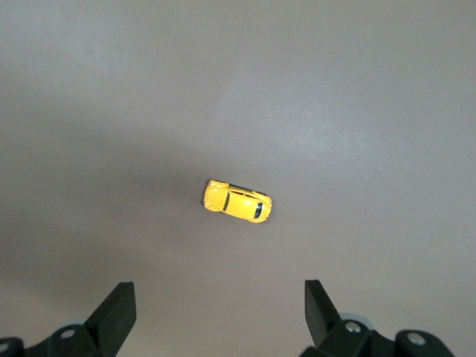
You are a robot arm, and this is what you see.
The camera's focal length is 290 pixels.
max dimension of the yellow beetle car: 10.1 cm
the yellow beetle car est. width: 4.4 cm
